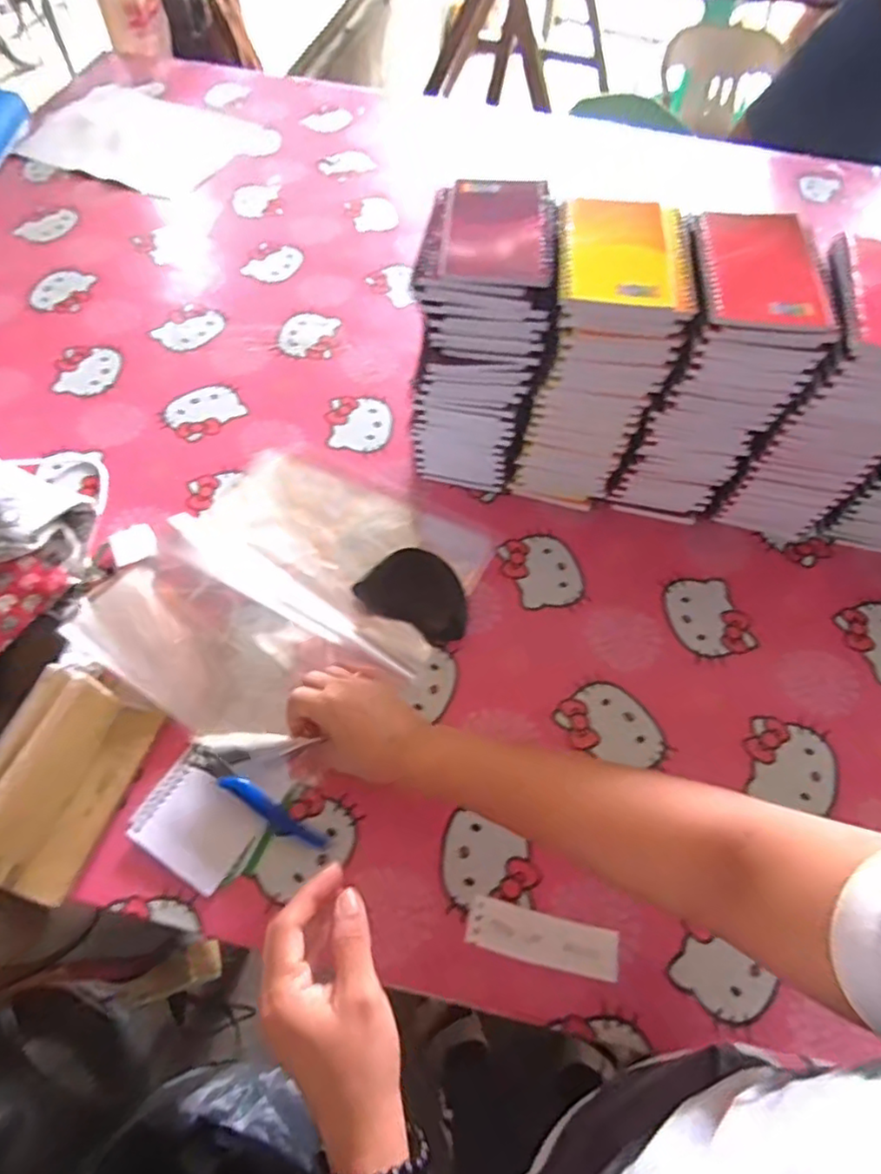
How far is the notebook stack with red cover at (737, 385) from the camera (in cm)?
55.4
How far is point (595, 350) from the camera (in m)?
0.506
